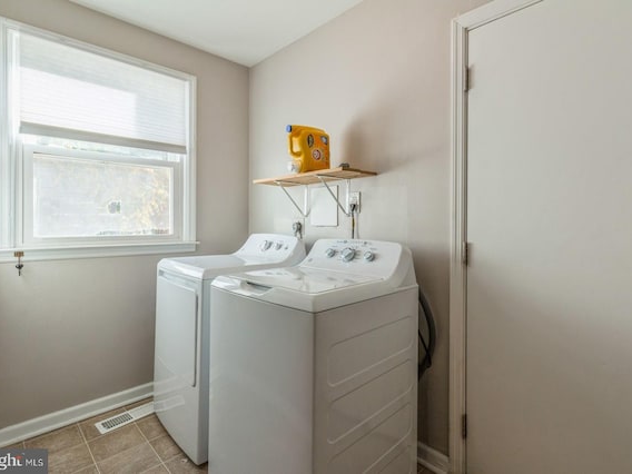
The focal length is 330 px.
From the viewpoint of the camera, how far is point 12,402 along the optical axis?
72.5 inches

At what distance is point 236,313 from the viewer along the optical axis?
4.27 feet

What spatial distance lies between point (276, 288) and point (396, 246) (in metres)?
0.61

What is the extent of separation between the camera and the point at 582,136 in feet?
3.76

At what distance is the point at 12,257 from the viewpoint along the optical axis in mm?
1825

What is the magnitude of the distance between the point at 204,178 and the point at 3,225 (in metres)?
1.17

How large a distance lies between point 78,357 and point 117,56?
1.90m

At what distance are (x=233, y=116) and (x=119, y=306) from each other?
1656mm

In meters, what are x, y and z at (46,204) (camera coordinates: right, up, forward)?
(-1.55, 0.19, 1.94)

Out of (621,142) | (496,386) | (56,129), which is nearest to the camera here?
(621,142)

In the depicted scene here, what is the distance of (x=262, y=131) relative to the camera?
2662 millimetres

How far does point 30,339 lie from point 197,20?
2154mm

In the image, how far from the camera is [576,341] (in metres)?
1.16

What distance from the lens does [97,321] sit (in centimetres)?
211

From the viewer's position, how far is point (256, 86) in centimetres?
272

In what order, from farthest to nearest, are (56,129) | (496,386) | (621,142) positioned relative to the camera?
(56,129) → (496,386) → (621,142)

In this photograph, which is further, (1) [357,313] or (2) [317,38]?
(2) [317,38]

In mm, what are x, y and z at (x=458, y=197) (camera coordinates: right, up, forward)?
(655, 180, 1469)

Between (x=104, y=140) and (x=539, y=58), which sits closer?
(x=539, y=58)

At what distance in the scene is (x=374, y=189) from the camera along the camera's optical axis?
1.84 meters

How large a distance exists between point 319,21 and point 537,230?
71.5 inches

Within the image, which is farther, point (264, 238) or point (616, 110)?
point (264, 238)

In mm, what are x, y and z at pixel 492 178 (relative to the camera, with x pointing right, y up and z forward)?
(763, 252, 1383)
